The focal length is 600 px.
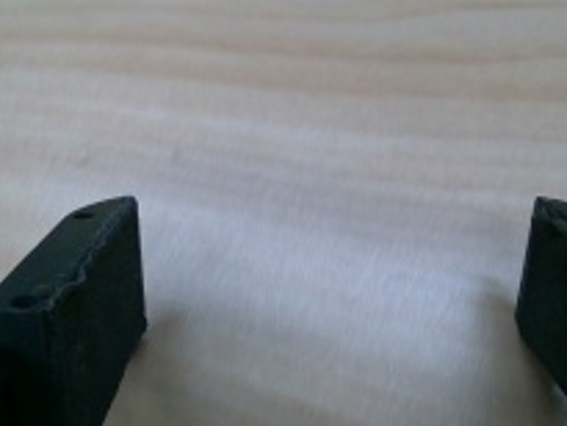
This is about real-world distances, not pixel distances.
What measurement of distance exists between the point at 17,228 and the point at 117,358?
0.165 ft

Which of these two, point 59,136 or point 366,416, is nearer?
point 366,416

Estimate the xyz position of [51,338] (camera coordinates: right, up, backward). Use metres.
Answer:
(-0.025, -0.013, -0.063)

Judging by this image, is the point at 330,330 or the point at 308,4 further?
the point at 308,4

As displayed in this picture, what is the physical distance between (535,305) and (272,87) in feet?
0.242

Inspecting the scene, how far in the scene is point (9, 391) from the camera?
65 mm

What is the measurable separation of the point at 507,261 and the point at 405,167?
27 mm

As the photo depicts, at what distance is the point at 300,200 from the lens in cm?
12.0

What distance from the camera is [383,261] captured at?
113mm

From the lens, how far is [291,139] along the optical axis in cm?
12.7

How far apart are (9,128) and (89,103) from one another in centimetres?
1.8

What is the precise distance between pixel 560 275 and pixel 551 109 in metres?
0.059

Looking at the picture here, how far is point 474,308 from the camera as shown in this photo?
0.107 meters

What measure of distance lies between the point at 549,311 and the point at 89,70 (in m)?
0.109

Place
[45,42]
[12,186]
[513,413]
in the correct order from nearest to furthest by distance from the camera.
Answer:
1. [513,413]
2. [12,186]
3. [45,42]

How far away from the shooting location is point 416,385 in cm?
10.1

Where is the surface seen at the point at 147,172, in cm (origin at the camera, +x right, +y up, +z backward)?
(-2.8, 0.8, -12.4)

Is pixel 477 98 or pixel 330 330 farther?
pixel 477 98

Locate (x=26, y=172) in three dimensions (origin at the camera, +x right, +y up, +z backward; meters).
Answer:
(-0.054, 0.008, -0.126)

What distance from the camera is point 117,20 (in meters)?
0.147

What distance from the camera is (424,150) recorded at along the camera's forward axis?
0.124 meters

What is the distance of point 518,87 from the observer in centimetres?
13.2

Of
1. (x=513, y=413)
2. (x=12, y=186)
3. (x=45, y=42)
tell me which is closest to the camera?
(x=513, y=413)
